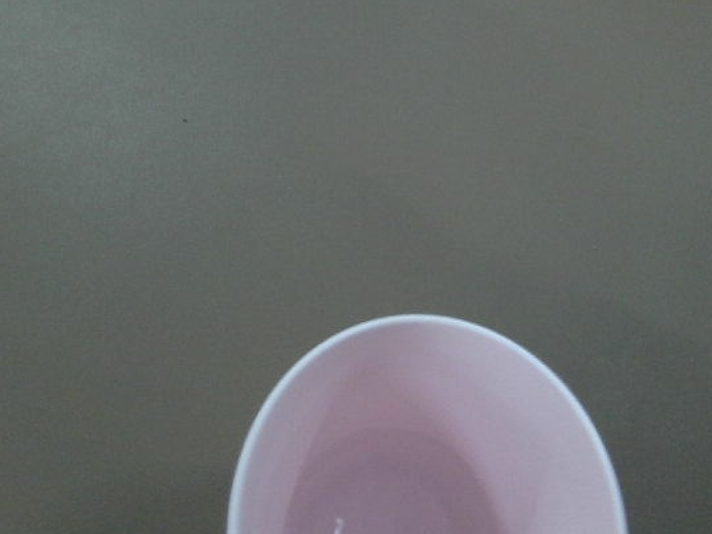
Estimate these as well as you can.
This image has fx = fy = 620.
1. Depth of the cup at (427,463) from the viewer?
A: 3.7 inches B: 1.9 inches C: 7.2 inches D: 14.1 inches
C
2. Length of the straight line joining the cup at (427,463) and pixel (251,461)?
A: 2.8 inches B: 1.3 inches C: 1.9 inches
A
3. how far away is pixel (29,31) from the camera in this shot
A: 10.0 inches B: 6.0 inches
A
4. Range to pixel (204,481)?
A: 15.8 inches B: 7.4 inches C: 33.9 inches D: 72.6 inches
B
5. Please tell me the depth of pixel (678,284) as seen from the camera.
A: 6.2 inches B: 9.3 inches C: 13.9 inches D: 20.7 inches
B
